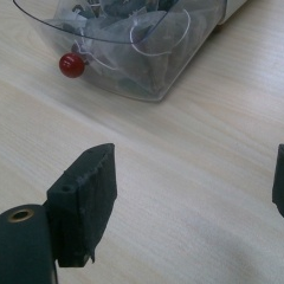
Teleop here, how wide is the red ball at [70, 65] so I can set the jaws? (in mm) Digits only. 17
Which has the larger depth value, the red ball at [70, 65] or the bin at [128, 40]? red ball
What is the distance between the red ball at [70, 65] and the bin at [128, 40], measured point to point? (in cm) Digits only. 5.2
